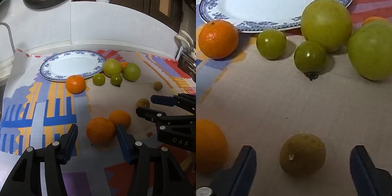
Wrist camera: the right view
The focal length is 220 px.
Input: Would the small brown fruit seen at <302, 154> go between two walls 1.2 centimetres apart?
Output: nope
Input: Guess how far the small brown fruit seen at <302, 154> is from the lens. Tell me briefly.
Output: The small brown fruit seen at <302, 154> sits 11.9 centimetres from the camera.
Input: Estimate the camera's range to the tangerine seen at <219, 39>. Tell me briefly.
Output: In camera coordinates, the tangerine seen at <219, 39> has a depth of 18.9 centimetres.
